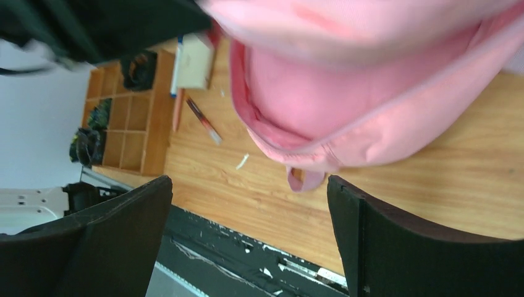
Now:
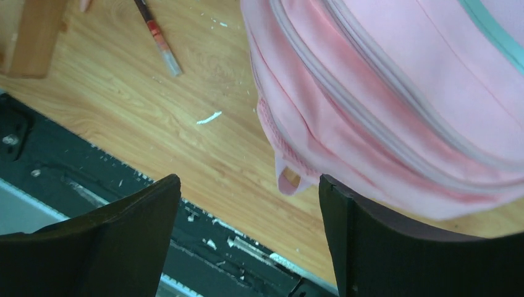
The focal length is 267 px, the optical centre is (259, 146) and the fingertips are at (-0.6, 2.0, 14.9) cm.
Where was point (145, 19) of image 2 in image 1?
[199, 119]
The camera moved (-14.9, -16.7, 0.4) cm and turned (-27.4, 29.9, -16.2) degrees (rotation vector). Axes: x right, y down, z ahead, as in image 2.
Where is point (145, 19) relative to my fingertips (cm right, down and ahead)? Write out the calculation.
Same point in image 1: (199, 119)
Lens distortion: small
With the camera's turn undone = (199, 119) rotated by (27.4, -29.9, 16.2) degrees = (13, -128)
Parallax in y = -128 − 19 = -147 px
Pixels from centre = -128 − 146 = -274 px
Depth = (focal length × move down − pixels from centre × move ahead) / parallax = (267 × (-16.7) − (-274) × 0.4) / (-147) = (-4458.9 − (-109.6)) / (-147) = -4349.3 / (-147) = 29.6 cm
Right of the camera ≈ -12.8 cm
Down from the camera ≈ -14.3 cm
From the fingertips = (right, down, depth) − fingertips = (-12.8, -14.3, 29.6) − (-0.6, 2.0, 14.9) = (-12.2, -16.3, 14.7) cm
Between the fingers? no
